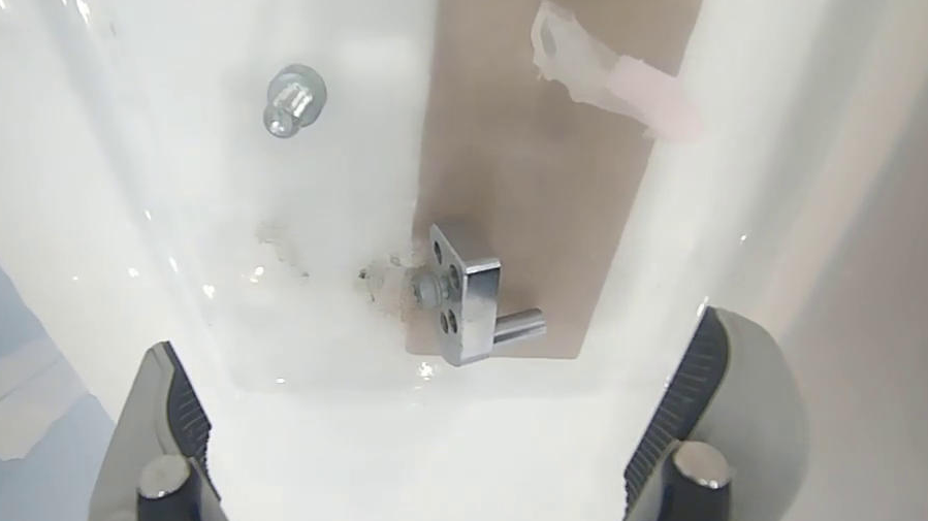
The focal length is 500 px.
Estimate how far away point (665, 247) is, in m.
0.157
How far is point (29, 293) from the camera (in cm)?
15.3
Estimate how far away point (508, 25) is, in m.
0.115
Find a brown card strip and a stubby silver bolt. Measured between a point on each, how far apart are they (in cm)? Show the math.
Brown card strip: at (547, 172), depth ≈ 13.9 cm
Stubby silver bolt: at (295, 97), depth ≈ 11.4 cm
Gap in the image plane ≈ 6.6 cm
Depth gap = 13.9 - 11.4 = 2.5 cm
Distance = √(gap in the image plane² + depth gap²) = √(6.6² + 2.5²) = 7.1 cm
